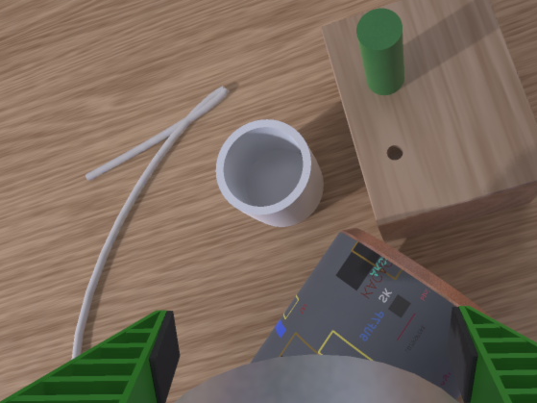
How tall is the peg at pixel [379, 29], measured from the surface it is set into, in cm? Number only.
3.9
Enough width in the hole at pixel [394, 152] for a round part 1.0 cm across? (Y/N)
N.
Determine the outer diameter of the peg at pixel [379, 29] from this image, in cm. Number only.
1.6
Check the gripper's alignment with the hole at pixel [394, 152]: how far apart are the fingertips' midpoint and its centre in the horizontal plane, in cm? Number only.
7.4
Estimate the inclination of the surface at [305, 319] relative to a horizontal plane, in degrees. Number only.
41
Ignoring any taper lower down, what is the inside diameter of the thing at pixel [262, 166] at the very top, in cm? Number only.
3.7
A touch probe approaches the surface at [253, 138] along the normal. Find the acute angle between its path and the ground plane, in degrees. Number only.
0
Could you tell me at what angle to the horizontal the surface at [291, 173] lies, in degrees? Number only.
0
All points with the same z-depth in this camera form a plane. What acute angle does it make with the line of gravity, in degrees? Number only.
70
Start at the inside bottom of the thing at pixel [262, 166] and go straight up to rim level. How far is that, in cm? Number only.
3.2
